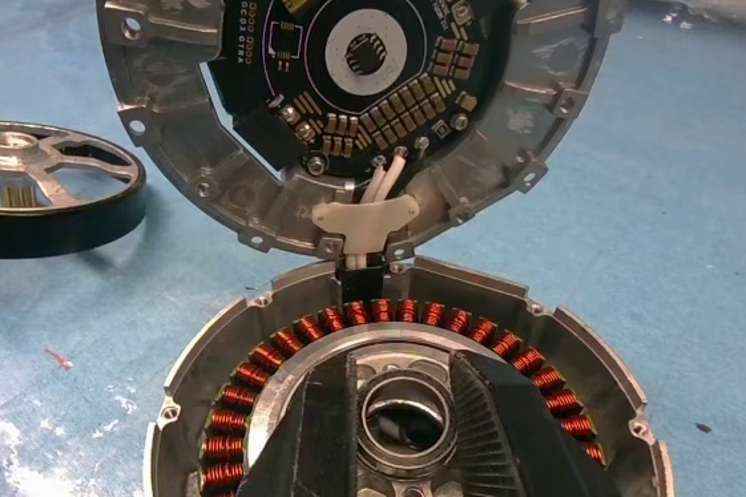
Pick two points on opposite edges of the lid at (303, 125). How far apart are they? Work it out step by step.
Physical size: about 9.1 cm
Edge pixels: (125, 125), (568, 125)
Size in pixels = 568 - 125 = 443 px
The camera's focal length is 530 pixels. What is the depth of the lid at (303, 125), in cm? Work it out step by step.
Distance = focal length * physical size / size in pixels = 530 * 9.1 / 443 = 10.9 cm
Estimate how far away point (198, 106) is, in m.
0.101
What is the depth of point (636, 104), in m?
0.261
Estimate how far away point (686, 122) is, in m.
0.248
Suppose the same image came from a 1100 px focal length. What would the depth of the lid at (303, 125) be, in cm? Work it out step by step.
Distance = focal length * physical size / size in pixels = 1100 * 9.1 / 443 = 22.6 cm
